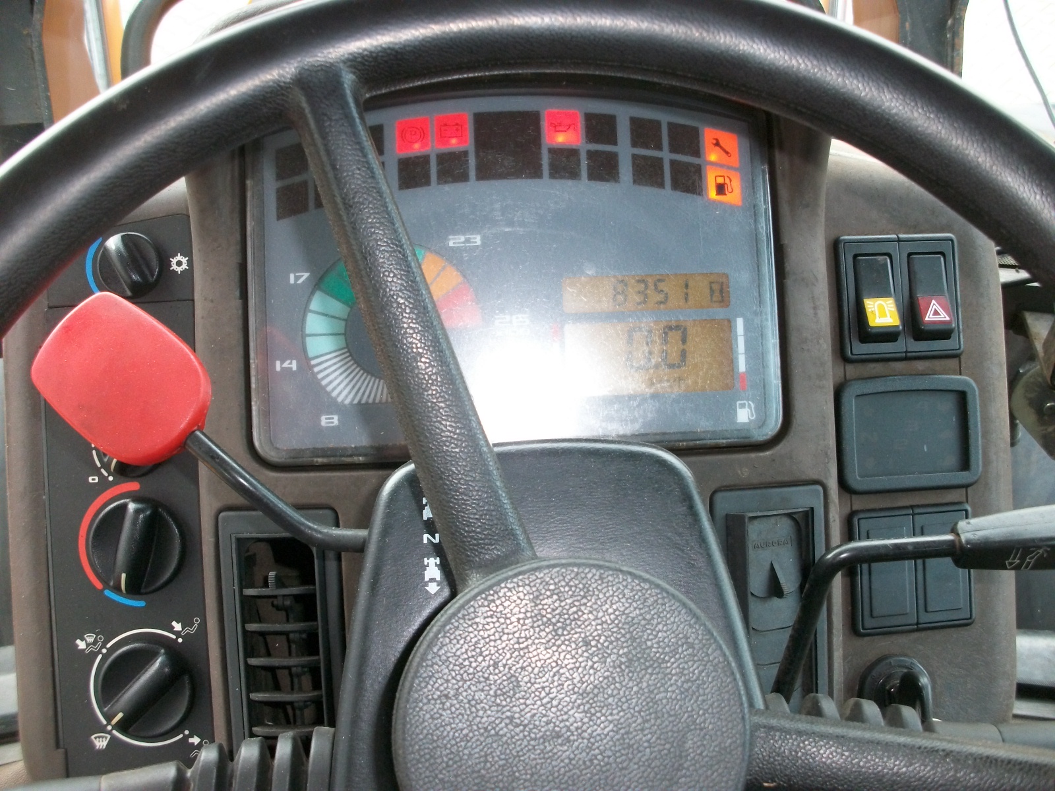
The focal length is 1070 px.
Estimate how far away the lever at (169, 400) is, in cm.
36.7
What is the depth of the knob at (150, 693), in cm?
44.6
